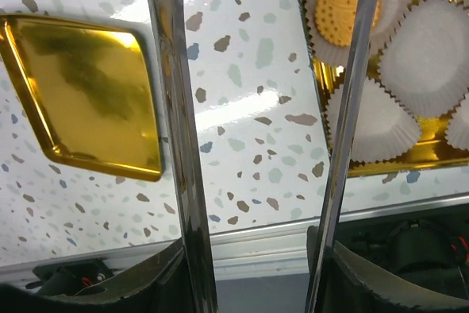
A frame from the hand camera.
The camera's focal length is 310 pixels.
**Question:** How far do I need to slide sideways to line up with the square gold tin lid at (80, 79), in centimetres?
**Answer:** Left 19.9 cm

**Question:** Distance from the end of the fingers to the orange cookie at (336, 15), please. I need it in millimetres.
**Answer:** 187 mm

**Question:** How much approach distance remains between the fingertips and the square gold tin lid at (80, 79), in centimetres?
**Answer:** 23.8 cm

